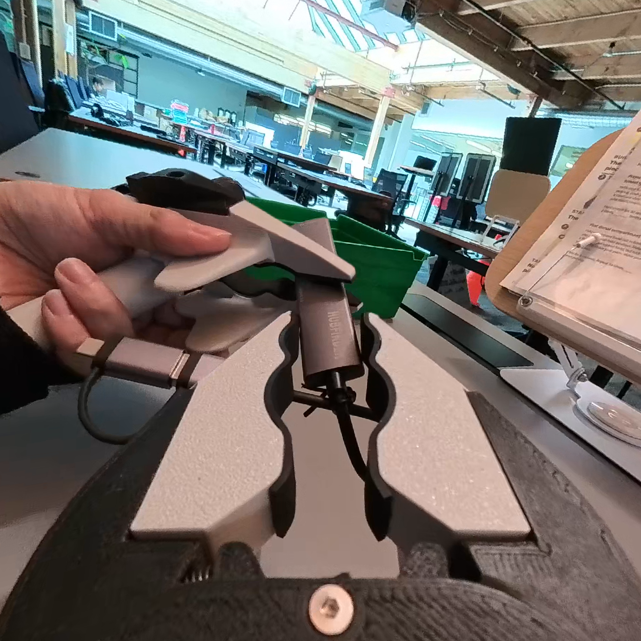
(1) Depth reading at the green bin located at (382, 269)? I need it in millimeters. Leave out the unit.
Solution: 478
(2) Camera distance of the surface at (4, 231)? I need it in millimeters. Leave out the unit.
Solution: 169
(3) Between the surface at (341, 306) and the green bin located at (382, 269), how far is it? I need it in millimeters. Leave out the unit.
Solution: 340
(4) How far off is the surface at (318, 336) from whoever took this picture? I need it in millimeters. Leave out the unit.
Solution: 139
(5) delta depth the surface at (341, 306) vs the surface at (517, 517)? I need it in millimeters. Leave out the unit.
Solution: 89
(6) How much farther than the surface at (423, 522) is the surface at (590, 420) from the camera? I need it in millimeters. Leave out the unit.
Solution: 330
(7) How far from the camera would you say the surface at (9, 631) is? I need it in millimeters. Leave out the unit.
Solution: 49
